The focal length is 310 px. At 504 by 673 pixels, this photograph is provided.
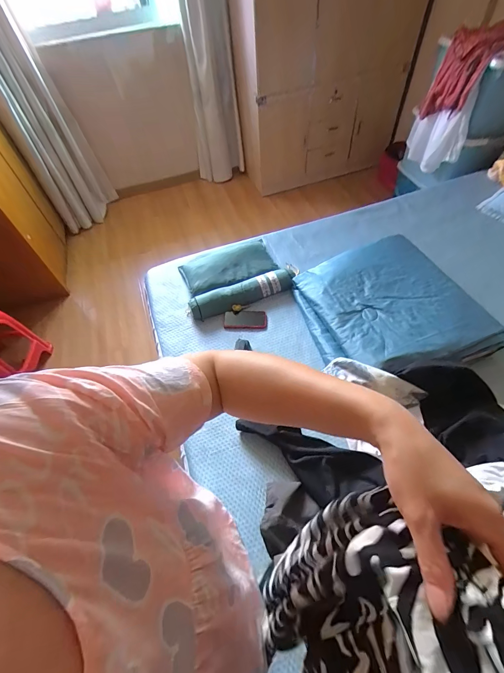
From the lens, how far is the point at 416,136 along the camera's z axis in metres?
1.700

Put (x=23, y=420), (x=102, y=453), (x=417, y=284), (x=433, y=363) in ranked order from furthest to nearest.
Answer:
(x=417, y=284) → (x=433, y=363) → (x=102, y=453) → (x=23, y=420)

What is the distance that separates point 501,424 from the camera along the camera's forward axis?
2.660ft

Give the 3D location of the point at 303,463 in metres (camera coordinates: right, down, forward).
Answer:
(0.145, 0.358, 0.875)

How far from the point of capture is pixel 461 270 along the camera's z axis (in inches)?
54.62

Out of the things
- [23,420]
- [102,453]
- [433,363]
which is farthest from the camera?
[433,363]

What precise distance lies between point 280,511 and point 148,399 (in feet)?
2.071

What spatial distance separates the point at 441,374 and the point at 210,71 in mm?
2111

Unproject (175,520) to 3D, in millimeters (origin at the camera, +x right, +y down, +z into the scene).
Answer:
(-72, 172, 289)

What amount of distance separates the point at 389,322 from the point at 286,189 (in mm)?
1989

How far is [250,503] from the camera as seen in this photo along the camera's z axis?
0.855 meters

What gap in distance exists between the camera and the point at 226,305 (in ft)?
4.071

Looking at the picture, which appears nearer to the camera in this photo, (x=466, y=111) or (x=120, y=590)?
(x=120, y=590)

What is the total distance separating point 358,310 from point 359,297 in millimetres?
53

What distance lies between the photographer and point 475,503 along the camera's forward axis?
20.7cm

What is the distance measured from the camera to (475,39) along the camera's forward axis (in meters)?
1.284

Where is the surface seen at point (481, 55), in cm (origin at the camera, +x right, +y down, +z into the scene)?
(97.3, -118.9, 131.0)

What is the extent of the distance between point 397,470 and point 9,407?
280 mm

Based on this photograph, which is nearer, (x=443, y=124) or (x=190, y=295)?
(x=190, y=295)

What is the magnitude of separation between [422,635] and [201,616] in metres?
0.169

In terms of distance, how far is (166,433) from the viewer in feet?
0.970

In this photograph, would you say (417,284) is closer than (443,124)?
Yes

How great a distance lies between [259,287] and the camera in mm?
1264
